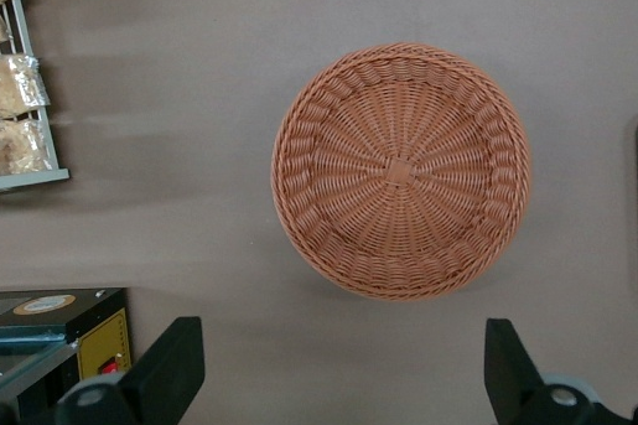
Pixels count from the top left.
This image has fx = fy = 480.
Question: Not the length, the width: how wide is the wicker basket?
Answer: Roughly 0.290 meters.

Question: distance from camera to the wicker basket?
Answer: Roughly 0.583 meters.

